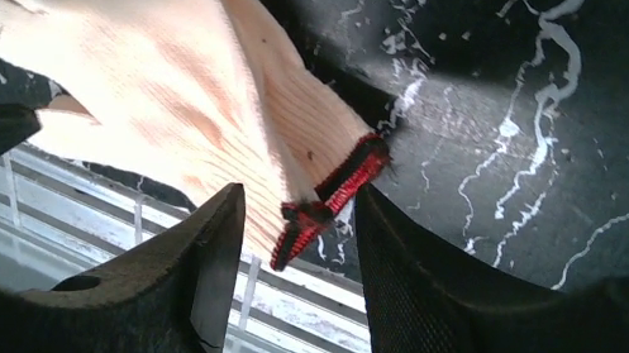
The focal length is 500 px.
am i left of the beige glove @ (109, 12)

no

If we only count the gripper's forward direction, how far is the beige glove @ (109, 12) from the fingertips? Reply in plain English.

Around 88 millimeters to go.

